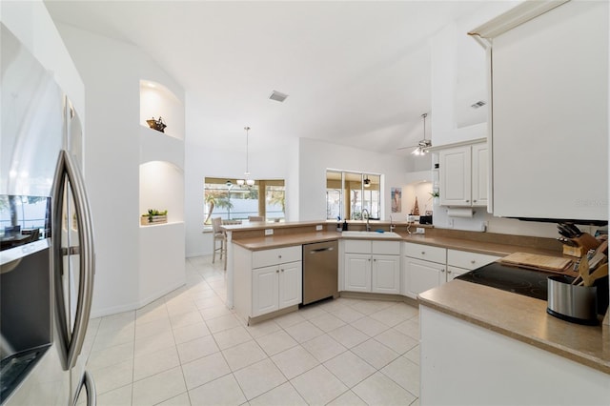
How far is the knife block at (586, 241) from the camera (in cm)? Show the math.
Edge pixels: (571, 238), (602, 241)
Physical span ≈ 20.7 cm
Apparent span = √((602 - 571)² + (241 - 238)²) = 31 px
Focal length ≈ 230 px
Distance = focal length · physical span / apparent span = 230 · 20.7 / 31 = 153.6 cm
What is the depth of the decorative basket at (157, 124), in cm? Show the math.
Edge pixels: (147, 124), (165, 124)
Physical span ≈ 27.1 cm
Apparent span = 165 - 147 = 18 px
Distance = focal length · physical span / apparent span = 230 · 27.1 / 18 = 346.3 cm
